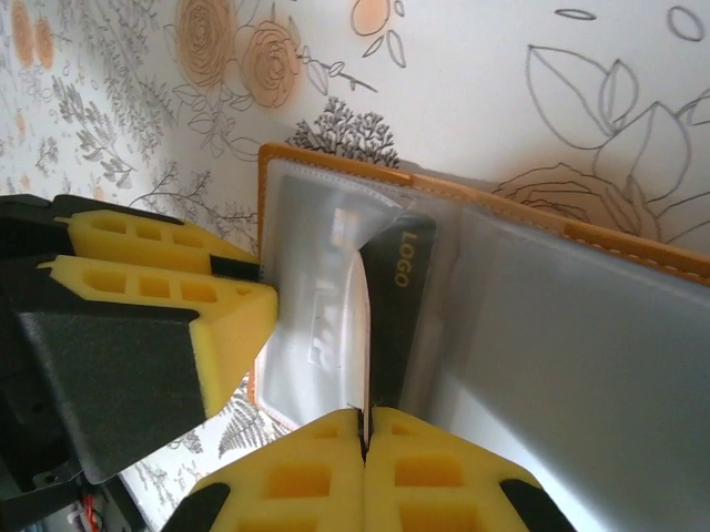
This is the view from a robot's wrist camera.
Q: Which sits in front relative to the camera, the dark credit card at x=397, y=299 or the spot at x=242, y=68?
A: The dark credit card at x=397, y=299
